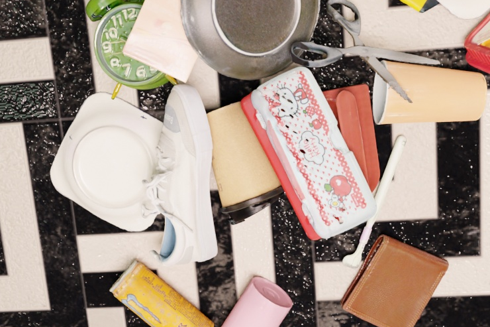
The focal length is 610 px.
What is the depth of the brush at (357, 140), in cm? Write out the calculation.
Edges: (330, 89), (375, 190)
Actual span across the view ≈ 13.8 cm
Apparent span = √((375 − 330)² + (190 − 89)²) = 111 px
Depth = focal length × actual span / apparent span = 610 × 13.8 / 111 = 75.8 cm
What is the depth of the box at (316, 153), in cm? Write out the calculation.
Edges: (271, 79), (349, 230)
Actual span across the view ≈ 20.7 cm
Apparent span = √((349 − 271)² + (230 − 79)²) = 170 px
Depth = focal length × actual span / apparent span = 610 × 20.7 / 170 = 74.3 cm
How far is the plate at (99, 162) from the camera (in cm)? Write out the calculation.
Edges: (53, 162), (156, 214)
Actual span across the view ≈ 15.7 cm
Apparent span = √((156 − 53)² + (214 − 162)²) = 115 px
Depth = focal length × actual span / apparent span = 610 × 15.7 / 115 = 83.3 cm
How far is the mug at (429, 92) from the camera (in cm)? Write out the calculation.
Edges: (372, 92), (487, 92)
Actual span across the view ≈ 14.0 cm
Apparent span = 487 − 372 = 115 px
Depth = focal length × actual span / apparent span = 610 × 14.0 / 115 = 74.3 cm
